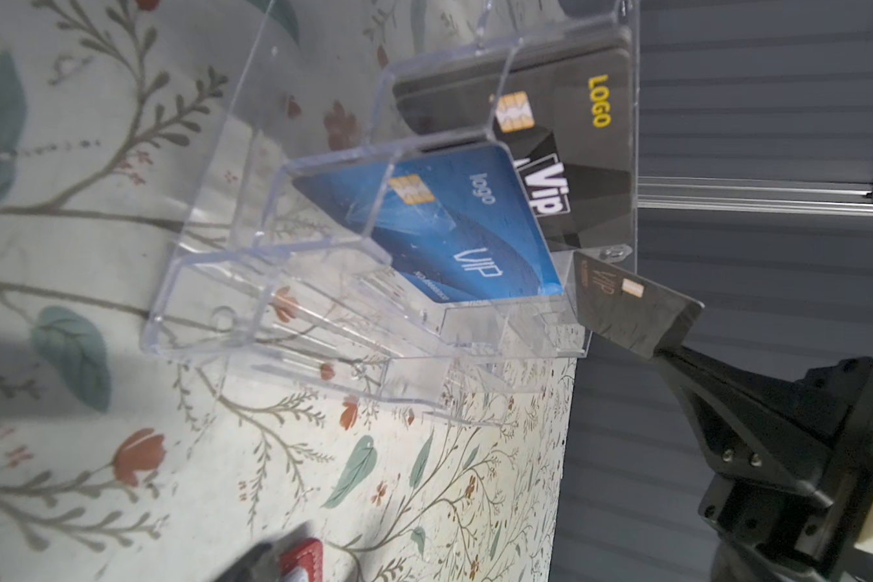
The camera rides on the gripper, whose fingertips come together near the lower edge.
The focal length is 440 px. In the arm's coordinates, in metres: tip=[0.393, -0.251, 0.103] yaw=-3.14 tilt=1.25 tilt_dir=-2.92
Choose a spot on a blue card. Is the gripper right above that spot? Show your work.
Blue card: at (456, 228)
Going straight down, the gripper lands at: (210, 483)
Offset right in the picture ≈ 0.039 m
Offset up in the picture ≈ 0.064 m
Picture right, in the arm's axes = (cos(yaw), sin(yaw)) = (cos(-3.14), sin(-3.14)) = (-1.000, -0.002)
Picture up, in the arm's axes = (-sin(yaw), cos(yaw)) = (0.002, -1.000)
Move = offset right × picture right + offset up × picture up = 0.039 × (-1.000, -0.002) + 0.064 × (0.002, -1.000) = (-0.039, -0.064) m
New position = tip + move = (0.393, -0.251) + (-0.039, -0.064) = (0.354, -0.315) m
Distance to move = √((-0.039)² + (-0.064)²) = 0.075 m
Lined up (within 0.02 m)? 0.075 ≥ 0.02, so no
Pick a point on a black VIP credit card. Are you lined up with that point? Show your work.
Black VIP credit card: at (633, 312)
Going straight down, the gripper lands at: (210, 483)
Offset right in the picture ≈ 0.136 m
Offset up in the picture ≈ 0.022 m
Picture right, in the arm's axes = (cos(yaw), sin(yaw)) = (cos(-3.14), sin(-3.14)) = (-1.000, -0.002)
Picture up, in the arm's axes = (-sin(yaw), cos(yaw)) = (0.002, -1.000)
Move = offset right × picture right + offset up × picture up = 0.136 × (-1.000, -0.002) + 0.022 × (0.002, -1.000) = (-0.136, -0.022) m
New position = tip + move = (0.393, -0.251) + (-0.136, -0.022) = (0.257, -0.273) m
Distance to move = √((-0.136)² + (-0.022)²) = 0.138 m
Lined up (within 0.02 m)? 0.138 ≥ 0.02, so no
